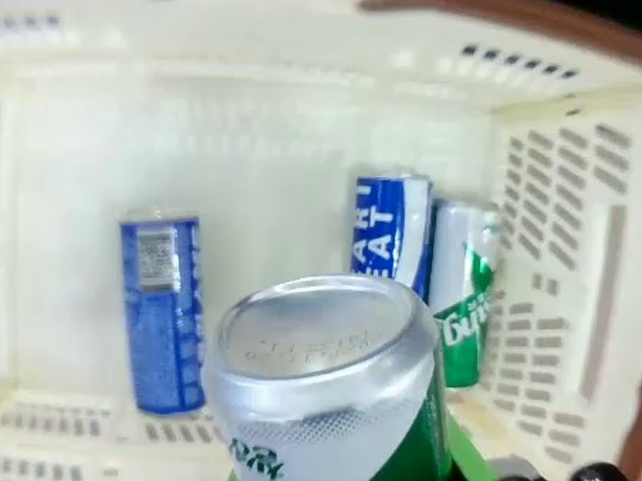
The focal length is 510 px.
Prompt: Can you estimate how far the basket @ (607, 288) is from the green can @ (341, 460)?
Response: Around 0.198 m.

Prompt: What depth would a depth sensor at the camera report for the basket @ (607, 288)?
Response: Around 0.229 m.

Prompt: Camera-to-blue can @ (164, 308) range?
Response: Around 0.307 m.

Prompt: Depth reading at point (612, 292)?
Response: Around 0.224 m.

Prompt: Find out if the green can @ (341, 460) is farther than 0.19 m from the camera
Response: No.

